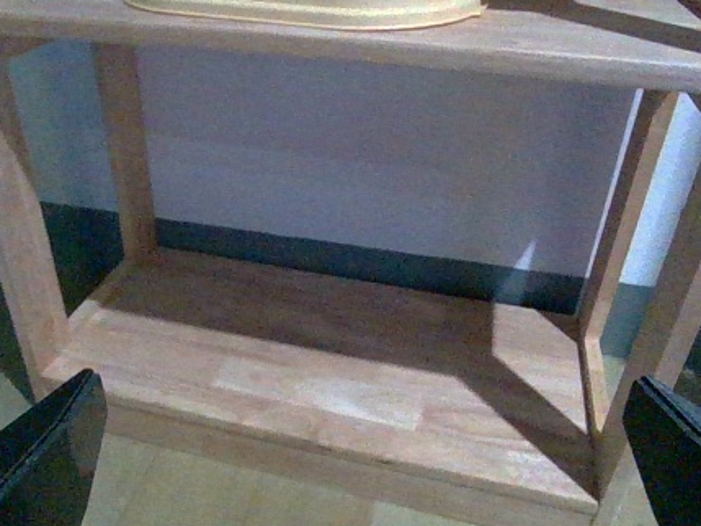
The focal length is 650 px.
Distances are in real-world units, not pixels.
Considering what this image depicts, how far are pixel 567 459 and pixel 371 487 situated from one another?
194mm

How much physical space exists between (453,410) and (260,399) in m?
0.203

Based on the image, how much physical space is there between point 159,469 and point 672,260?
53.5cm

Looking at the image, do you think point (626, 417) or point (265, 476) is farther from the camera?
point (265, 476)

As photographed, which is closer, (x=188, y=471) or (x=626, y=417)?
(x=626, y=417)

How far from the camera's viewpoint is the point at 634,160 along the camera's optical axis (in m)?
0.670

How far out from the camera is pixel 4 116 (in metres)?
0.532

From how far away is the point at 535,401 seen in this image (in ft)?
2.333

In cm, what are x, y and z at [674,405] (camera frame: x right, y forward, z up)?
(4.4, 9.2, -2.0)

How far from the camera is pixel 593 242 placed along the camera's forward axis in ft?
2.646

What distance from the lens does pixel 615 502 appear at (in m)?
0.600

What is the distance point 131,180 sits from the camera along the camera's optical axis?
86.2cm

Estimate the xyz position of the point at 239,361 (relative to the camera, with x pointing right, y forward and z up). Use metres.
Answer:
(-0.127, 0.739, -0.113)

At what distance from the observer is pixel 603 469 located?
0.612 meters

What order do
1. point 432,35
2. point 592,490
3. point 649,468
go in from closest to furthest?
point 649,468 → point 432,35 → point 592,490

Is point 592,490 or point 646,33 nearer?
point 646,33

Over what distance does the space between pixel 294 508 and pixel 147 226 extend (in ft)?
1.504

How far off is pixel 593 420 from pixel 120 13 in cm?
57.8

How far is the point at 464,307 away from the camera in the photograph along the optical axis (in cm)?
85.6

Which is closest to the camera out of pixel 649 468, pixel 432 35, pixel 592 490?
pixel 649 468

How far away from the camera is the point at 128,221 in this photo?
2.880ft

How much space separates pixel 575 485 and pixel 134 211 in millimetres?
635

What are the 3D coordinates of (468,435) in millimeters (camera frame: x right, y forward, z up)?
(117, 665, -173)
